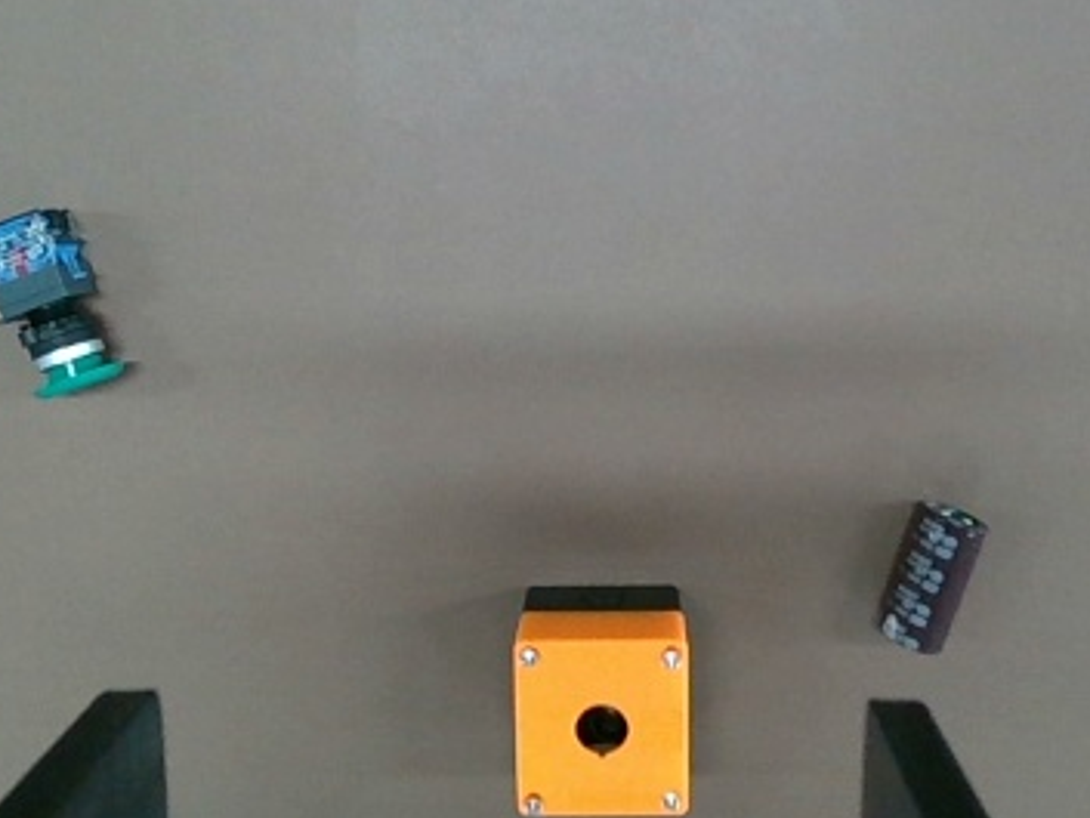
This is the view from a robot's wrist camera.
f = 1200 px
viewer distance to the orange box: 0.497 m
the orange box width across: 0.075 m
